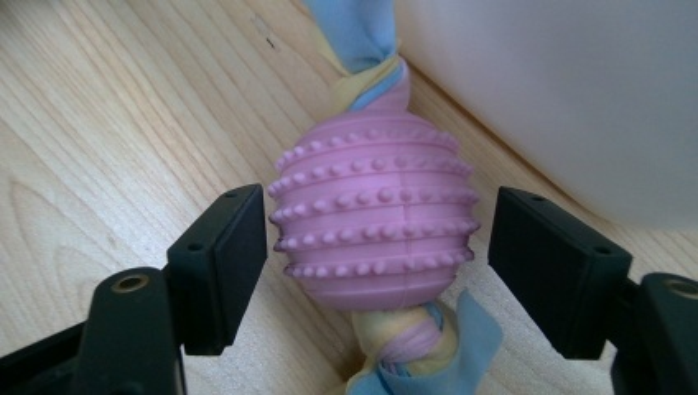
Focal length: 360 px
**Question:** does the camera sit more than 52 mm from pixel (308, 285)
**Answer:** yes

**Question:** Which is farther from the spot the photo was taken from, pixel (618, 255) or pixel (260, 346)?
**Answer:** pixel (260, 346)

**Question:** Checking: how far is pixel (590, 56) from my camera right now, in mm? No need to be exact.
**Answer:** around 79 mm

